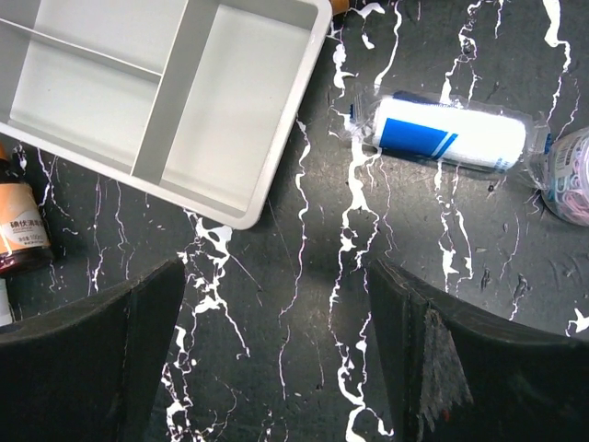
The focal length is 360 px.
Input: Which is the far one, point (122, 143) or point (433, 60)?
Output: Point (122, 143)
Input: What's the range from the camera to point (363, 343)? Roughly is fine.
Output: 243mm
Input: Order point (156, 278) and point (267, 329) by distance to the camera: which is closest?
Output: Point (156, 278)
Input: Tell me how far into the scene point (11, 162) sits, measured from the camera. Roughly is fine.
Output: 285mm
